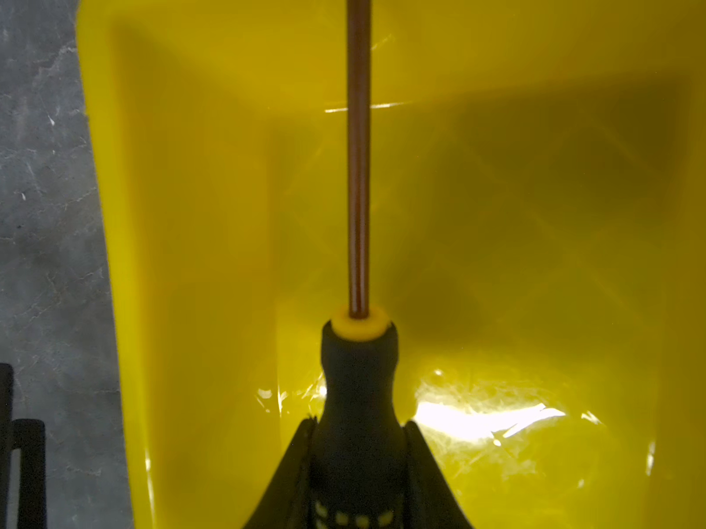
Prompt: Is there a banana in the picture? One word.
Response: No

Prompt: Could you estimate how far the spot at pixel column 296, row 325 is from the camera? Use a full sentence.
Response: Relative to the camera, the spot at pixel column 296, row 325 sits at a depth of 0.15 m.

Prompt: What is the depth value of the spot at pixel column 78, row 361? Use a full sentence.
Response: The spot at pixel column 78, row 361 appears at a camera distance of 0.21 m.

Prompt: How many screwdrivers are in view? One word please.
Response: One

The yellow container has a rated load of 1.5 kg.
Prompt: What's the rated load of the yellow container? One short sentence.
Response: Its rated load is 1.5 kg.

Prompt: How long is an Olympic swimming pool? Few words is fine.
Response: 50 metres long

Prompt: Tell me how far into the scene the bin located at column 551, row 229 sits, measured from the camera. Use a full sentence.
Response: From where the picture was taken, the bin located at column 551, row 229 is about 0.11 m away.

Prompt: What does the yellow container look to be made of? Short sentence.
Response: It looks like it's made of shiny plastic.

